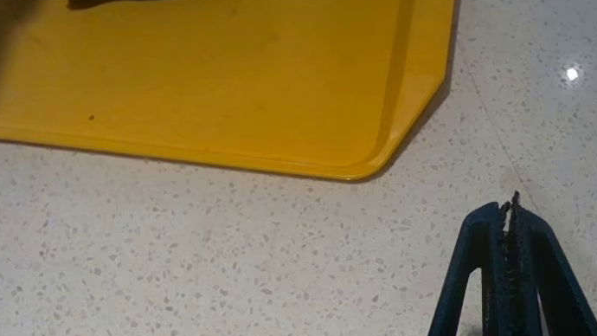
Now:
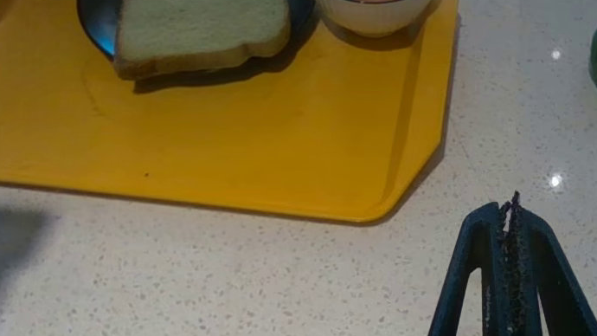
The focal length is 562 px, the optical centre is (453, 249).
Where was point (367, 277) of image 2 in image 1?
[358, 247]
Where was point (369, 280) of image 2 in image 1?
[360, 250]
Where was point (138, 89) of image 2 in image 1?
[72, 4]
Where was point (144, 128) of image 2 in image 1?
[86, 57]
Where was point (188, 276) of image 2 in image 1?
[148, 246]
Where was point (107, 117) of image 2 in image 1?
[39, 42]
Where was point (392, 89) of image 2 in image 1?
[386, 2]
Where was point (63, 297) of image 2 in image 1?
[5, 272]
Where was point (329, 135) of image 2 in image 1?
[310, 65]
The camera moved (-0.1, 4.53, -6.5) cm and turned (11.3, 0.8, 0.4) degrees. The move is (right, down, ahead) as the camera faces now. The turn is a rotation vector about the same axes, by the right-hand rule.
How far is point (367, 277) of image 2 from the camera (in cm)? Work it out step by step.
In image 1: (358, 247)
Lens distortion: small
With the camera's turn undone = (358, 247) rotated by (-11.3, -0.8, -0.4) degrees = (348, 360)
Parallax in y = 360 − 277 = 83 px
Pixels from centre = 360 − 249 = 111 px
Depth = (focal length × move down − pixels from centre × move ahead) / parallax = (562 × 4.53 − 111 × (-6.5)) / 83 = (2545.86 − (-721.5)) / 83 = 3267.36 / 83 = 39.4 cm
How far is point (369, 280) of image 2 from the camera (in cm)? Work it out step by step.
In image 1: (360, 250)
Lens distortion: small
With the camera's turn undone = (360, 250) rotated by (-11.3, -0.8, -0.4) degrees = (350, 363)
Parallax in y = 363 − 280 = 83 px
Pixels from centre = 363 − 249 = 114 px
Depth = (focal length × move down − pixels from centre × move ahead) / parallax = (562 × 4.53 − 114 × (-6.5)) / 83 = (2545.86 − (-741)) / 83 = 3286.86 / 83 = 39.6 cm
